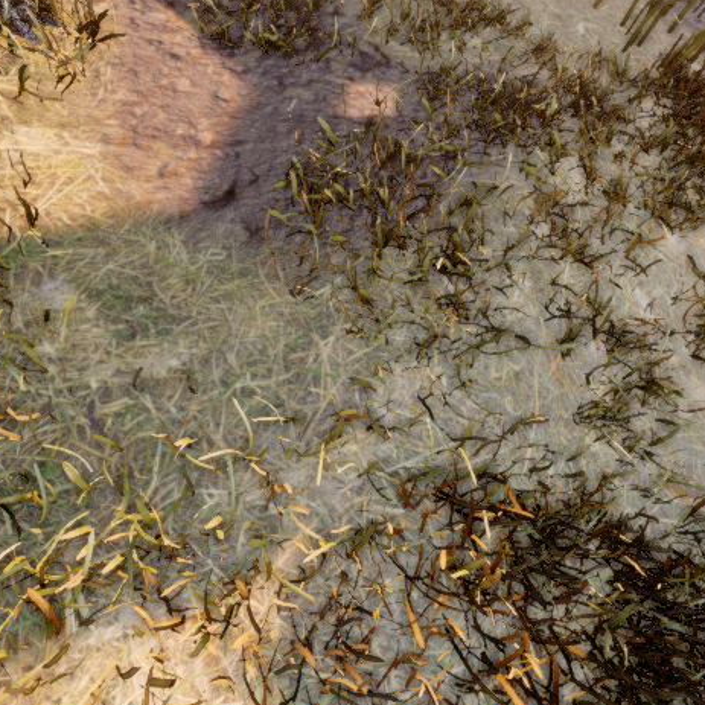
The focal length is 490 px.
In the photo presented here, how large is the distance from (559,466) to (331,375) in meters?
1.84

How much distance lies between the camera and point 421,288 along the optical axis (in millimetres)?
3684

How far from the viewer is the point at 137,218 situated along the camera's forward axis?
3526mm

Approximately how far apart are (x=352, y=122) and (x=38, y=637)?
163 inches

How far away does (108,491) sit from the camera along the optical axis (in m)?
2.70

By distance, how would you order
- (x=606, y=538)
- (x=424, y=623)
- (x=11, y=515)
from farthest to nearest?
(x=606, y=538) → (x=424, y=623) → (x=11, y=515)

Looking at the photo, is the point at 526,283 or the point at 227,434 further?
the point at 526,283

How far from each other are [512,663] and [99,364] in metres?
2.95

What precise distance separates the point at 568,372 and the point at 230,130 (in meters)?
3.48

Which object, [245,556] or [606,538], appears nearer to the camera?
[245,556]

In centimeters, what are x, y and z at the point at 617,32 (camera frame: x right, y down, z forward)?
(354, -427, 588)

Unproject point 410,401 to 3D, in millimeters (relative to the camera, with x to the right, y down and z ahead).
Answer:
(407, 315, 3320)

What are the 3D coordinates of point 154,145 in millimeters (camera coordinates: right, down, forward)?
(-1546, -1654, 3874)

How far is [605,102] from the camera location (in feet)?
15.7

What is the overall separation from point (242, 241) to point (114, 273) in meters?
0.85

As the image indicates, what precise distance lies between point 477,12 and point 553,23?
3.49ft

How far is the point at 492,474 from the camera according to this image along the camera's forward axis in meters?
3.06

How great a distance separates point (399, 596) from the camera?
2840mm

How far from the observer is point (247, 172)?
389 centimetres

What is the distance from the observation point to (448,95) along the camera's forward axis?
4.32m

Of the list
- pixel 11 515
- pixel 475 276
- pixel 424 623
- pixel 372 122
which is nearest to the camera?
pixel 11 515

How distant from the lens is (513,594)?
3096mm

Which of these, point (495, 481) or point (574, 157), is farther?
point (574, 157)
